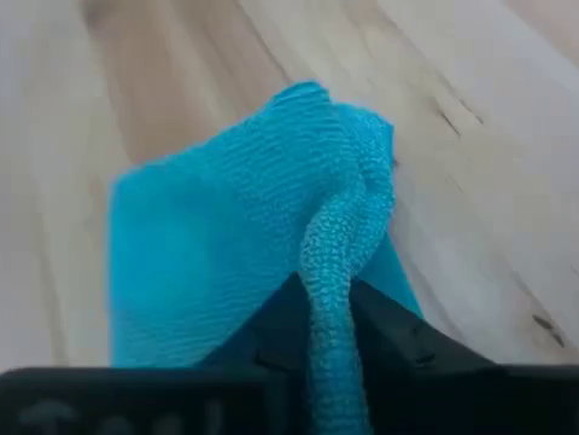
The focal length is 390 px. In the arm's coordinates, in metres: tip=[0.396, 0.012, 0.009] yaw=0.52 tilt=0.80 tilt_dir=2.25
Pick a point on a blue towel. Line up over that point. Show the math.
Blue towel: pixel (340, 247)
Spot straight below the gripper: (320, 286)
Offset right in the image ≈ 0.006 m
Offset up in the image ≈ 0.007 m
Image right, in the arm's axes = (cos(yaw), sin(yaw)) = (cos(0.52), sin(0.52)) = (0.868, 0.497)
Image up, in the arm's axes = (-sin(yaw), cos(yaw)) = (-0.497, 0.868)
Move = offset right × image right + offset up × image up = 0.006 × (0.868, 0.497) + 0.007 × (-0.497, 0.868) = (0.002, 0.009) m
Goal = tip + move = (0.396, 0.012) + (0.002, 0.009) = (0.398, 0.021) m
Length of the move = √(0.002² + 0.009²) = 0.009 m
Lined up before moving (within 0.02 m)? 0.009 < 0.02, so yes
